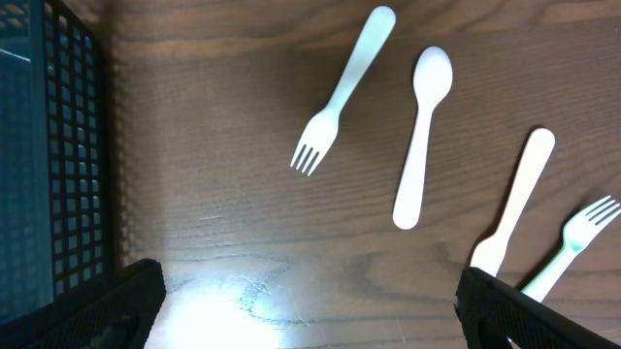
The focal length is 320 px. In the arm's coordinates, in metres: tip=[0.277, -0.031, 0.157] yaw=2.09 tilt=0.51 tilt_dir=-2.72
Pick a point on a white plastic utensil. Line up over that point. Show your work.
White plastic utensil: pixel (488, 256)
Where the gripper would land: (296, 229)
Error right in the image ≈ 0.164 m
Error up in the image ≈ -0.022 m
Image right, in the arm's axes = (cos(yaw), sin(yaw)) = (cos(2.09), sin(2.09)) = (-0.496, 0.868)
Image up, in the arm's axes = (-sin(yaw), cos(yaw)) = (-0.868, -0.496)
Move = error right × image right + error up × image up = 0.164 × (-0.496, 0.868) + (-0.022) × (-0.868, -0.496) = (-0.062, 0.153) m
New position = tip + move = (0.277, -0.031) + (-0.062, 0.153) = (0.215, 0.122) m
Distance to move = √((-0.062)² + 0.153²) = 0.165 m
Already lined up (within 0.02 m)? 0.165 ≥ 0.02, so no
